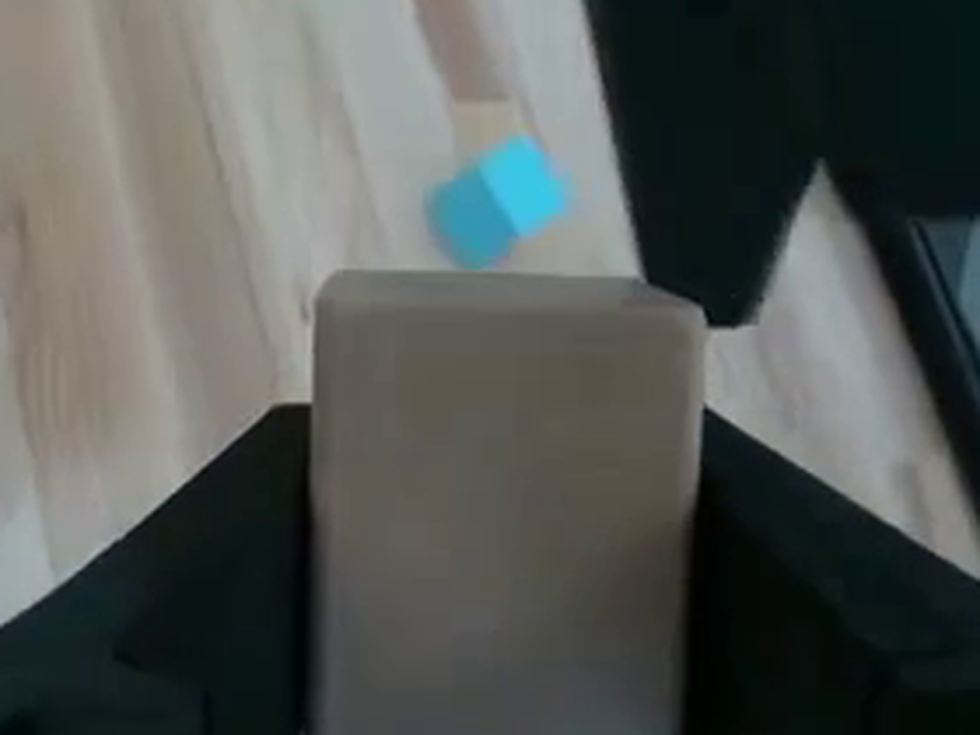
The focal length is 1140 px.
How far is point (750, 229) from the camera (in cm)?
13.1
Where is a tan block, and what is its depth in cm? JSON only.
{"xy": [505, 540], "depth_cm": 8.6}
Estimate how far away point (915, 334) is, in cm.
53.2
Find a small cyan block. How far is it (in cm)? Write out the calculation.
Pixel: (505, 204)
Edge pixels: (437, 244), (550, 161)
Apparent size = sqrt((550 - 437)**2 + (244 - 161)**2) = 140 px
Actual size ~ 5.0 cm
Distance = focal length * actual size / apparent size = 1140 * 5.0 / 140 = 40.7 cm
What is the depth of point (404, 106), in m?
0.422
